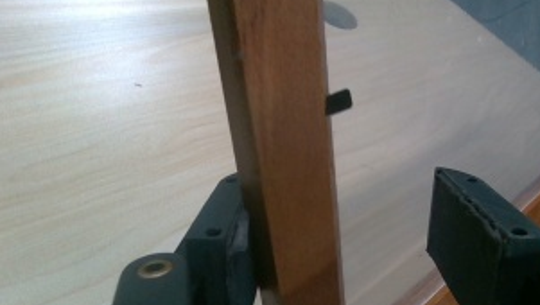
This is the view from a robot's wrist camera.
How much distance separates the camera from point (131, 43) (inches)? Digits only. 10.8
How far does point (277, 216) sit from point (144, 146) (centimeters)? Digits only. 16.8
